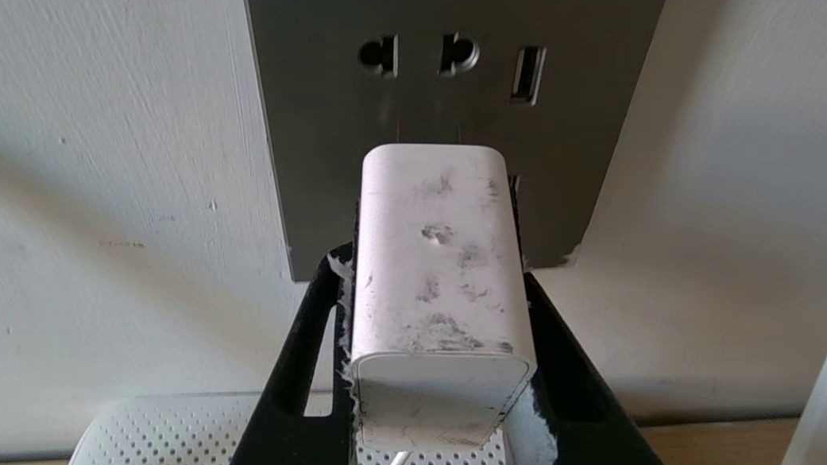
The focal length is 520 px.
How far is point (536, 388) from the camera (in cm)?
8.8
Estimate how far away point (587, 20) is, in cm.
10.7
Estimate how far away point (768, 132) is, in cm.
13.6
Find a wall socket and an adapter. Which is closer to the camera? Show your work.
Wall socket: pixel (452, 80), depth ≈ 11.5 cm
Adapter: pixel (438, 279), depth ≈ 9.0 cm
Depths: 9.0 < 11.5
Answer: adapter
